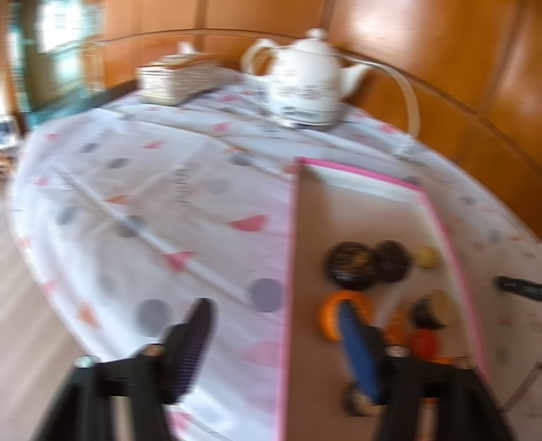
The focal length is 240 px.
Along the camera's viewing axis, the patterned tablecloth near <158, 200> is 25 cm out.
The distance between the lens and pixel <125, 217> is 22 cm.
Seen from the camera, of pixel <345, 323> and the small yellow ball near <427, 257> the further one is the small yellow ball near <427, 257>.
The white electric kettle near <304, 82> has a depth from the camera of 36 cm.
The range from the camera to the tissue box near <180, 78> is 42 cm.
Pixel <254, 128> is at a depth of 38 cm.
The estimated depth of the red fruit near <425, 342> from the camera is 14 cm.
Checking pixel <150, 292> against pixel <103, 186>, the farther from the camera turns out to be pixel <103, 186>.
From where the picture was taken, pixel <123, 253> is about 19 cm away.
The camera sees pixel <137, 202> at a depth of 24 cm.
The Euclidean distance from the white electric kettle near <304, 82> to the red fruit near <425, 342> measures 40 cm.
